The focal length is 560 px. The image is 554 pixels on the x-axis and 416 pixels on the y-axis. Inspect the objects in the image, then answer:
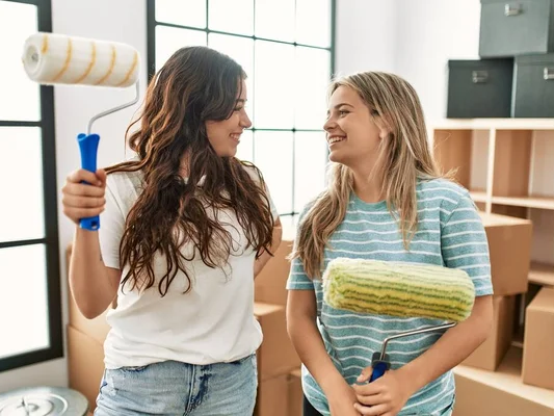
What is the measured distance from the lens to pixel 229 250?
114 cm

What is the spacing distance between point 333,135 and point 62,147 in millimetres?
1477

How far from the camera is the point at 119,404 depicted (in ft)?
3.59

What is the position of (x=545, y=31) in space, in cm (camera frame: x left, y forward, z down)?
(-118, 247, -78)

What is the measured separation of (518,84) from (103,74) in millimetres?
2177

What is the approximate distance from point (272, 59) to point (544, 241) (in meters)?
1.70

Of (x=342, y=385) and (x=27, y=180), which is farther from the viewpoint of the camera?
(x=27, y=180)

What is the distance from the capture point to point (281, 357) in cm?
216

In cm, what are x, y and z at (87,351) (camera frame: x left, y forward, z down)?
(75, 223, 57)

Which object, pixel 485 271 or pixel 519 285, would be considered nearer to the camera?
pixel 485 271

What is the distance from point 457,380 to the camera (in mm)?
2199

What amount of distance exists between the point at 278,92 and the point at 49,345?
1746mm

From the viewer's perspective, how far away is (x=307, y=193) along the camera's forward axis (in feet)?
11.1

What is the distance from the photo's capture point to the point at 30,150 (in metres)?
2.23

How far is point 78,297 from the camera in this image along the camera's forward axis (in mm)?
995

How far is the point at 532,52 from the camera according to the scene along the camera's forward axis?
2491 millimetres

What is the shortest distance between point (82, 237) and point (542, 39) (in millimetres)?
2302

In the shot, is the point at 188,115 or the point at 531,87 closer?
the point at 188,115

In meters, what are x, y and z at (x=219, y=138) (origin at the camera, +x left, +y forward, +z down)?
(0.12, 1.19, -0.15)

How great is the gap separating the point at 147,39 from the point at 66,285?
111 centimetres

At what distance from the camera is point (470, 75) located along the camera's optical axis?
2706mm
